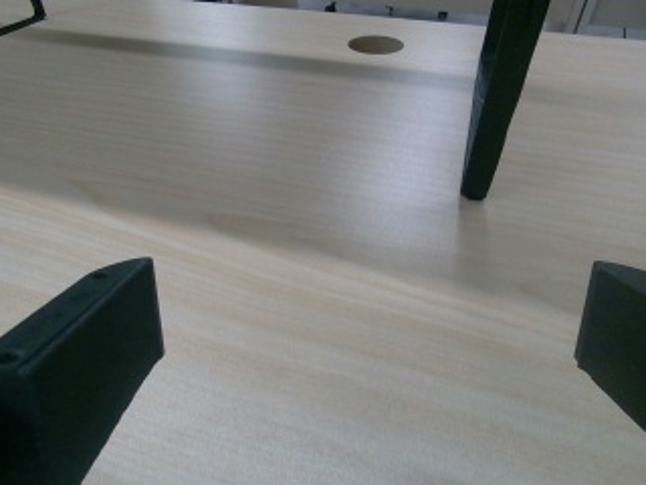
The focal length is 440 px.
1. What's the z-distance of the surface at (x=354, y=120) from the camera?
About 17in.
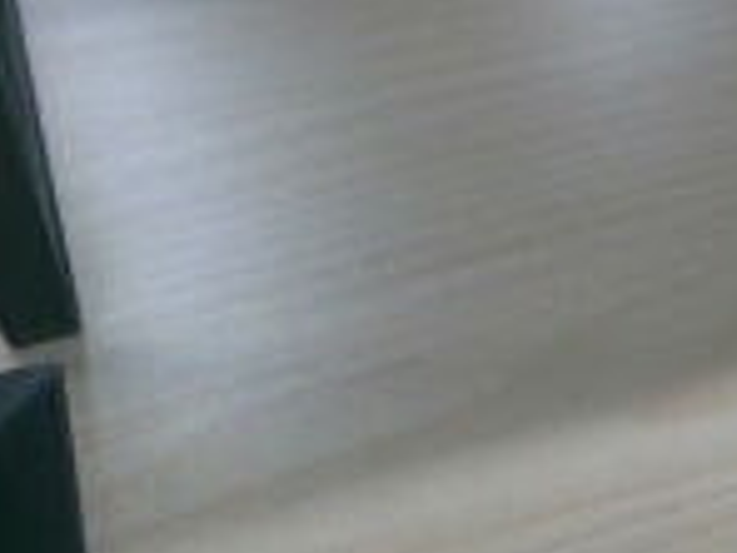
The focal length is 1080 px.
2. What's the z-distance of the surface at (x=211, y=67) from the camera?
About 16in.
